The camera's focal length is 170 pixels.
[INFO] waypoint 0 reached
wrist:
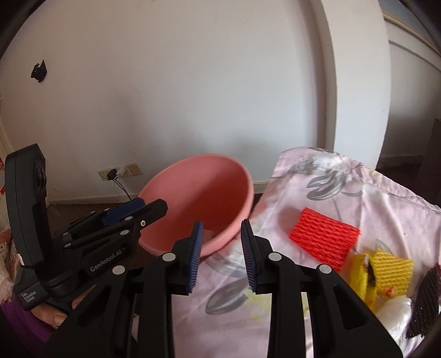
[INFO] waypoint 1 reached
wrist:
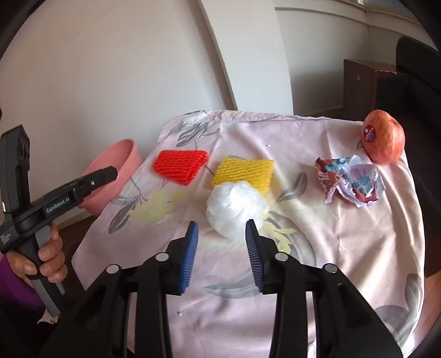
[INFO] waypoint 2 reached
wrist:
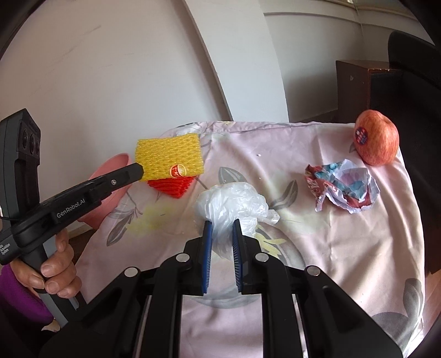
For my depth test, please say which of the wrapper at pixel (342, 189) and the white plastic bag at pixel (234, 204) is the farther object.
wrapper
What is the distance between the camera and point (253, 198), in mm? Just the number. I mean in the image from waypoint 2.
133
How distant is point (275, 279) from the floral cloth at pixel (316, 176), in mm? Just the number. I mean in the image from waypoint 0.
256
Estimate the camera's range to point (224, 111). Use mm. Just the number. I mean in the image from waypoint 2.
794
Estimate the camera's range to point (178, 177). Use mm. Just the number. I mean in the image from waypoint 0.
376
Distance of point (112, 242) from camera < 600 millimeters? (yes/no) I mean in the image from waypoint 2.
Yes.
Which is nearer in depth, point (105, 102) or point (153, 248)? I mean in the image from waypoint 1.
point (153, 248)
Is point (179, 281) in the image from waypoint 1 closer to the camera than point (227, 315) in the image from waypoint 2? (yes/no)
Yes.
